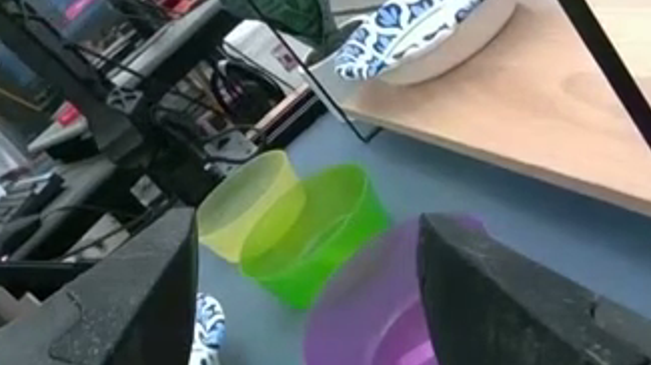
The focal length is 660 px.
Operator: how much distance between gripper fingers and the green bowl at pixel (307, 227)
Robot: 42.0 cm.
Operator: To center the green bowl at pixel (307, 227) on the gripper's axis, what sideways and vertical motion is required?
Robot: 3.4 cm right; 20.2 cm down.
